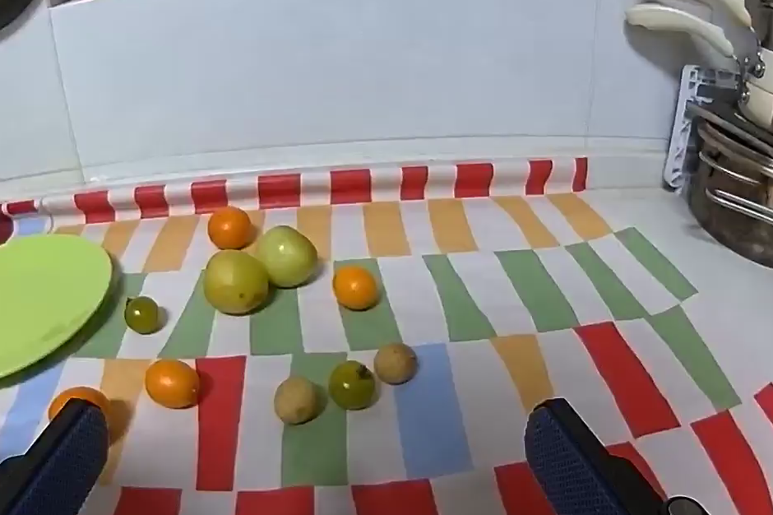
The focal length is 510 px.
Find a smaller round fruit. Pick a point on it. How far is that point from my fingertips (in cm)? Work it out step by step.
Where the fingertips would meet: at (321, 390), depth ≈ 12.9 cm
Smaller round fruit: at (353, 387), depth ≈ 29.2 cm
Ahead = object depth - fingertip depth = 29.2 - 12.9 = 16.3 cm
Right of the fingertips ≈ 2.0 cm
Down from the fingertips ≈ 4.5 cm
Distance = √(ahead² + right² + down²) = √(16.3² + 2.0² + 4.5²) = 17.0 cm
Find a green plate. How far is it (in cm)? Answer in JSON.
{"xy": [15, 302], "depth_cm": 40.8}
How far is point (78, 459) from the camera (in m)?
0.087
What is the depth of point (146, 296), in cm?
37.6
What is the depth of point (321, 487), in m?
0.253
